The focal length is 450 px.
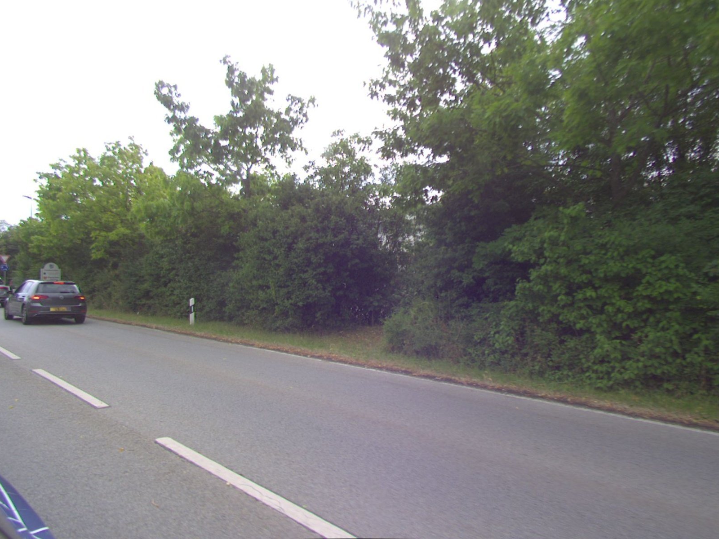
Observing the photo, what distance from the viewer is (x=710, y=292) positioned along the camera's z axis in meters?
5.64

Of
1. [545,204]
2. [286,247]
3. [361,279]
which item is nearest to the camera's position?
[545,204]

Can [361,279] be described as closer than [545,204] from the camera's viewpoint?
No

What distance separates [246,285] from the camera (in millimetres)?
13960

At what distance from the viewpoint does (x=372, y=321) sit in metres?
13.5

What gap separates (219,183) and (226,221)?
7.65ft

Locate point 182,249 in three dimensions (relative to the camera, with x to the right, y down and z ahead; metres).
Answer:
(-6.71, -0.72, 16.96)

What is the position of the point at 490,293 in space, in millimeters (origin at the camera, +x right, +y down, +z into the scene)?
(2931, 531, 10016)

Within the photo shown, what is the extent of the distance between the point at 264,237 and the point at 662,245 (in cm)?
1001

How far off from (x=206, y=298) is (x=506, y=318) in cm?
1102

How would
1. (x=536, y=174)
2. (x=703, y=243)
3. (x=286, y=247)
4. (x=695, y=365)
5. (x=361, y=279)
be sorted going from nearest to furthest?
(x=695, y=365) < (x=703, y=243) < (x=536, y=174) < (x=286, y=247) < (x=361, y=279)

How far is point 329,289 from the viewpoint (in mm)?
12534

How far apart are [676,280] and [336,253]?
26.6 ft

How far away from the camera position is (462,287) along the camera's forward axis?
10.2 m

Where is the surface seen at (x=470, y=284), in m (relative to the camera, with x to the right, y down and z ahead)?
(2.29, 0.29, 9.28)

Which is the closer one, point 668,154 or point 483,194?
point 483,194

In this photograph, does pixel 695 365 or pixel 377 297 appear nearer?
pixel 695 365

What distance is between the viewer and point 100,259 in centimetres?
2300

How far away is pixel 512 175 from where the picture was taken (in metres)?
9.13

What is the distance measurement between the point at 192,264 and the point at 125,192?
7.46 m

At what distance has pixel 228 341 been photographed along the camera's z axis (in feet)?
38.0

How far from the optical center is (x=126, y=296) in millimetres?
20440

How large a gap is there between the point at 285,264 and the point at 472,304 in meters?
5.70
